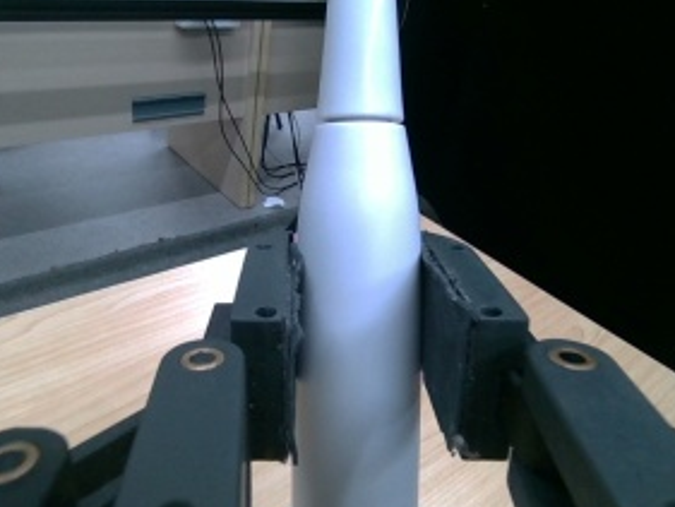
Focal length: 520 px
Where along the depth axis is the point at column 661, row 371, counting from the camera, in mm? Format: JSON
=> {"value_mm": 448}
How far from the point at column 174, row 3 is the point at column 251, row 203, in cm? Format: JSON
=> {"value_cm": 83.0}
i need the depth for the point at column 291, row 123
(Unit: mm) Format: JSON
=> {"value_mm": 2096}
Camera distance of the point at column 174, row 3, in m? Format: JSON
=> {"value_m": 1.001}
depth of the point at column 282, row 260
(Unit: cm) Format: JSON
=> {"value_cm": 9.2}
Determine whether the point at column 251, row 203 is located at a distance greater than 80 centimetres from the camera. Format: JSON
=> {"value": true}
